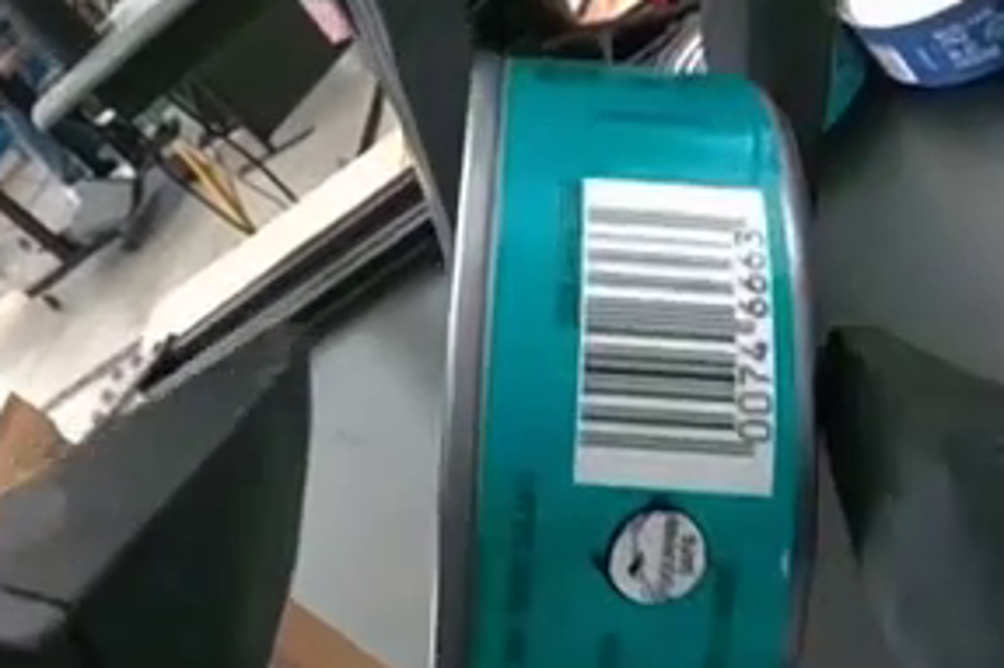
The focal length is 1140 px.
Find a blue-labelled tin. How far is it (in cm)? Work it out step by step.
Pixel: (634, 334)
Opposite edges: (448, 422), (815, 441)
Apparent size = √((815 − 448)² + (441 − 422)²) = 367 px
Physical size ≈ 3.2 cm
Depth = focal length × physical size ÷ apparent size = 1140 × 3.2 ÷ 367 = 9.9 cm
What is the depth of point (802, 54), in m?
0.139
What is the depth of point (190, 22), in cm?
92.8
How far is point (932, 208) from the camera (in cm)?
36.1
